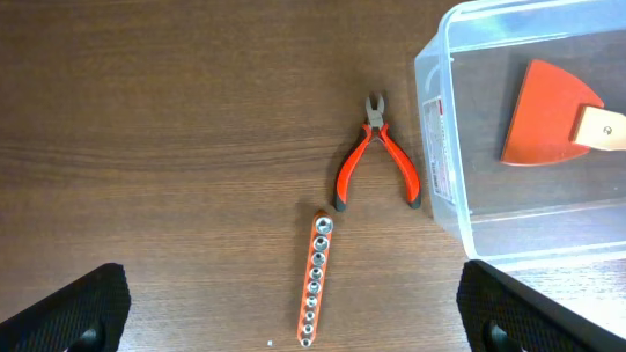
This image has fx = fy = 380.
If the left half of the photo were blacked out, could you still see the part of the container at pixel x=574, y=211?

Yes

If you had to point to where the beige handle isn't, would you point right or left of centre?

Left

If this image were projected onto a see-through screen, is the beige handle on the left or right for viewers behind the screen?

Left

